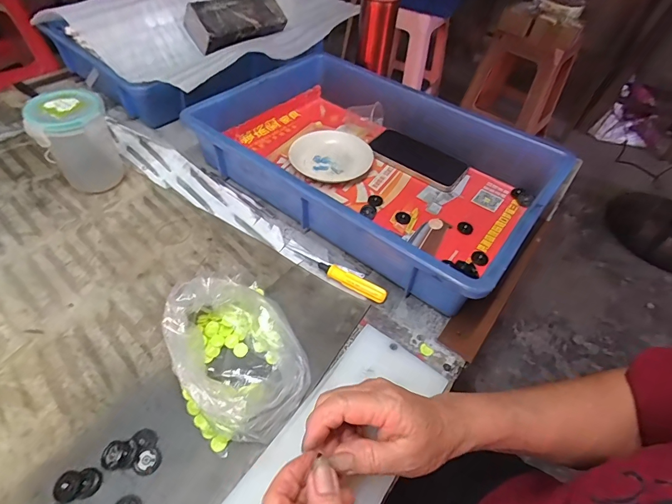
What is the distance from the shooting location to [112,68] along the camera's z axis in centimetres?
51.9

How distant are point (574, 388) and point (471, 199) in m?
0.284

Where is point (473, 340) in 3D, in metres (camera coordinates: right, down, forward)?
(0.138, 0.089, 0.385)

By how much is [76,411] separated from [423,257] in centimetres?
32.8

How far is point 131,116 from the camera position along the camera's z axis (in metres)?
0.586

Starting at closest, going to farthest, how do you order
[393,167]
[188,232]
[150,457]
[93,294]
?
[150,457] → [93,294] → [188,232] → [393,167]

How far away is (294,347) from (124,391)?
0.151 meters

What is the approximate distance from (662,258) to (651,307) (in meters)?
0.363

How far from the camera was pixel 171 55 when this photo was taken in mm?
568

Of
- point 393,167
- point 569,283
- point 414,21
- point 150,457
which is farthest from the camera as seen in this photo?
point 414,21

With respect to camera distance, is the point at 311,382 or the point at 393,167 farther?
the point at 393,167

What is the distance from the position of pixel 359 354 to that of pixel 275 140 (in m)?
0.366

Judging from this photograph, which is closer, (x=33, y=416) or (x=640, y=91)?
(x=33, y=416)

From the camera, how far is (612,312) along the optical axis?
1124mm

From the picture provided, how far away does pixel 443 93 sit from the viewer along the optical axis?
6.966 ft

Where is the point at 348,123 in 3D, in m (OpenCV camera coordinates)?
(0.020, -0.208, 0.617)

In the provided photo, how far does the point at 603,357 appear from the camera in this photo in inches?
41.13

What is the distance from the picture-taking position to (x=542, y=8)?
124.3 cm

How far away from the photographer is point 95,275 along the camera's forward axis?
41.2cm

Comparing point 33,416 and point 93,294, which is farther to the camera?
point 93,294

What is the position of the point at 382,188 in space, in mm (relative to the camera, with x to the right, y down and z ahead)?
(64, -88, 528)

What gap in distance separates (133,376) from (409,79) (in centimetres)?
178.9

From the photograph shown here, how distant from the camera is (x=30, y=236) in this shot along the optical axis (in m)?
0.435
